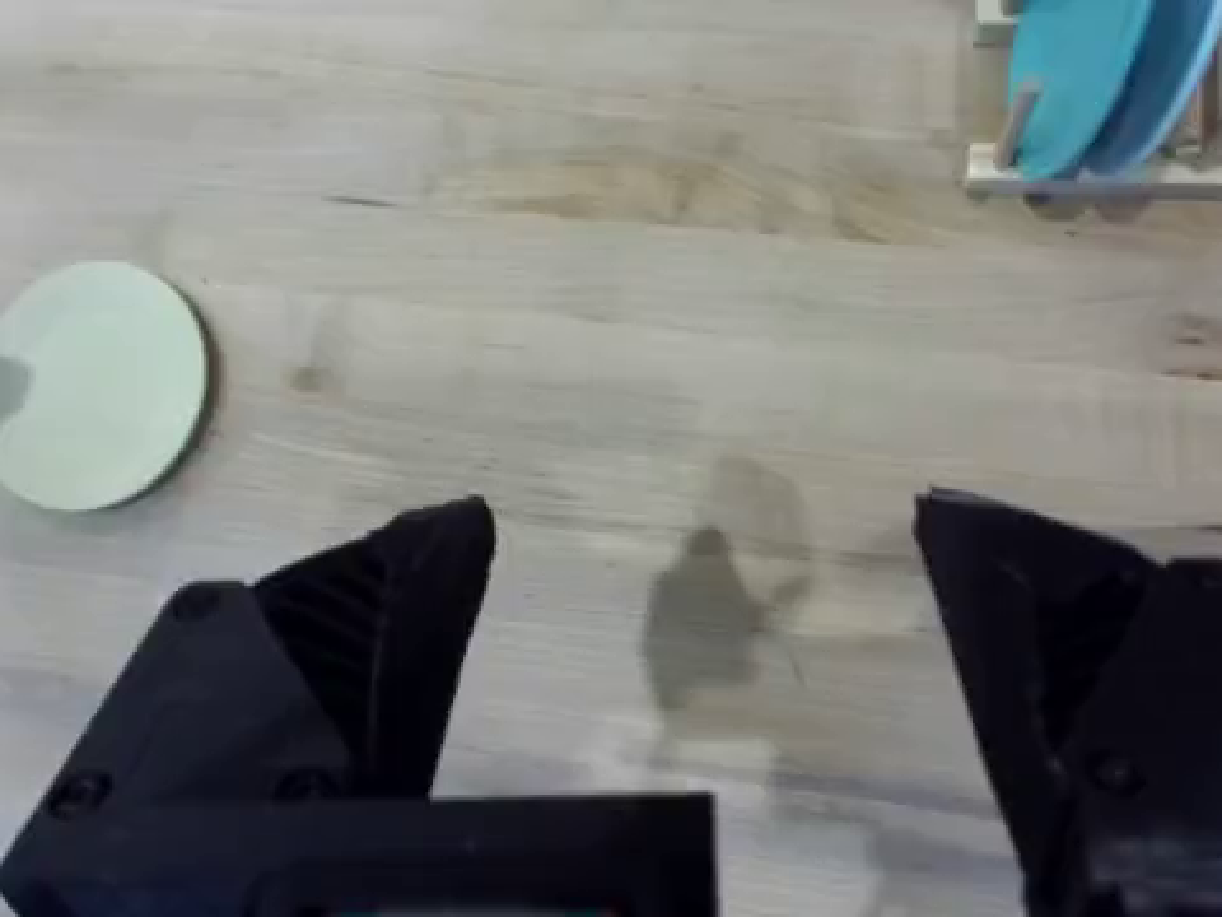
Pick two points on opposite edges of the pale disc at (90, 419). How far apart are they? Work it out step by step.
Actual size ~ 11.6 cm
Edge pixels: (90, 263), (90, 508)
Size in pixels = 508 - 263 = 245 px
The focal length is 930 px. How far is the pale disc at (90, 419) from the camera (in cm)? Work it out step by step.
Distance from the camera = focal length * actual size / size in pixels = 930 * 11.6 / 245 = 44.0 cm
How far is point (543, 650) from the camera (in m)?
0.387
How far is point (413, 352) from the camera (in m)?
0.414
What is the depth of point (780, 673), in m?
0.374
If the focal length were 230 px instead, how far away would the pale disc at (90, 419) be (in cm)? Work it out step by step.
Distance from the camera = focal length * actual size / size in pixels = 230 * 11.6 / 245 = 10.9 cm
